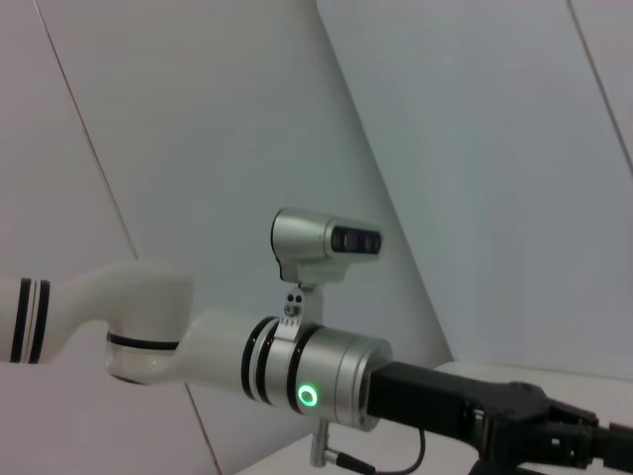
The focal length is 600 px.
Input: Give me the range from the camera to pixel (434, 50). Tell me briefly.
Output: Somewhere near 69.8 centimetres.
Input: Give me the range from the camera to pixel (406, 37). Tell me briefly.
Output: Somewhere near 72.6 centimetres.
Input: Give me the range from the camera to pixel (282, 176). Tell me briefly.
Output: Somewhere near 79.3 centimetres.
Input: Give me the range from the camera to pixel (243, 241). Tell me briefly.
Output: Somewhere near 76.6 centimetres.
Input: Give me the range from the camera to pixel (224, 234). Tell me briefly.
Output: Somewhere near 75.9 centimetres.
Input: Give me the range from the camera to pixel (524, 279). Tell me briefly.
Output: Somewhere near 69.6 centimetres.
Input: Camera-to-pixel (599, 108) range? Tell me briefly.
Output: Close to 56.9 centimetres.
